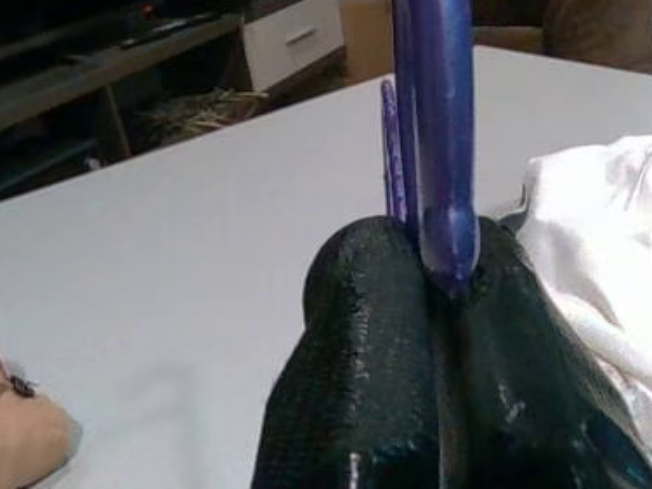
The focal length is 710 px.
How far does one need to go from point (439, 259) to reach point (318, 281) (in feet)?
0.050

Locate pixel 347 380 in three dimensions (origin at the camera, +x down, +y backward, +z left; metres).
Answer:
(0.012, -0.063, -0.002)

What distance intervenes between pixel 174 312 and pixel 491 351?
37.9 centimetres

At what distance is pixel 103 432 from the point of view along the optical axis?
345 mm

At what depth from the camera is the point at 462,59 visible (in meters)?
0.070

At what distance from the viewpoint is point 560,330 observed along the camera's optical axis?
68 mm

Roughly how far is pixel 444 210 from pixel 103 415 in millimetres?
319

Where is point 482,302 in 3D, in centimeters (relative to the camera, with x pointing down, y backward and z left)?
(0.6, -7.0, -1.6)

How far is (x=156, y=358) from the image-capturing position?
389mm

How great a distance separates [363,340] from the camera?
6.6cm

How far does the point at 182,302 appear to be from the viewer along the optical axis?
0.436 metres

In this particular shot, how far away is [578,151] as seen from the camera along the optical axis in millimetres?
438

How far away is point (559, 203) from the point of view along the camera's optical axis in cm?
39.1

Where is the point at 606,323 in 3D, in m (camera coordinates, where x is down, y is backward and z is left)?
(0.034, -0.296, -0.119)

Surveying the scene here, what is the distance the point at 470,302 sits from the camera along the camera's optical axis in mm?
71
